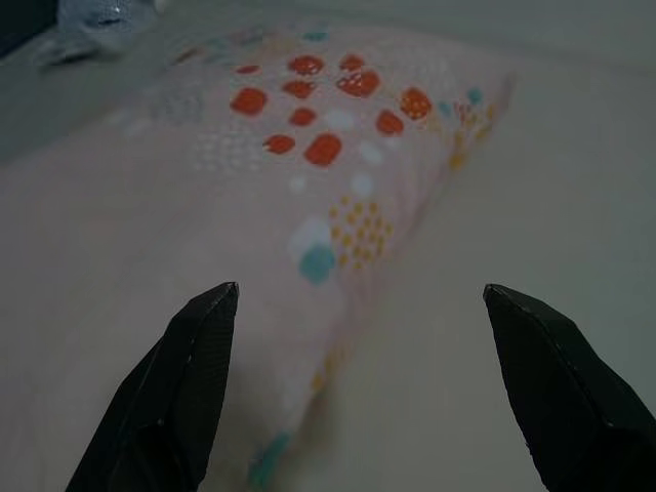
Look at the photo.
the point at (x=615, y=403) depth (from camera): 68 millimetres.
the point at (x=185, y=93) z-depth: 365 millimetres.
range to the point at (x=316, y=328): 240 millimetres.
